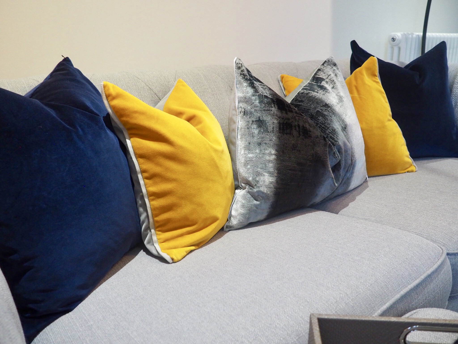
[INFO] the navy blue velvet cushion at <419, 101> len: 0.57 m
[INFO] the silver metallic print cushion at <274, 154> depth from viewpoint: 1.23 m
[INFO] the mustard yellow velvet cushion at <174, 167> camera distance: 1.09 m
